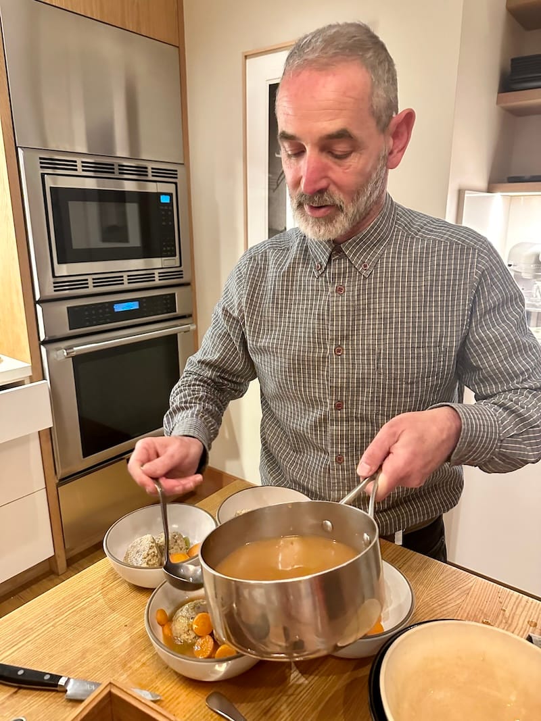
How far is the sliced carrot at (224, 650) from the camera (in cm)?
71.3
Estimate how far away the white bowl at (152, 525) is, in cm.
106.5
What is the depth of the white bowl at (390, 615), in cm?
79.8
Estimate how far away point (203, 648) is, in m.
0.73
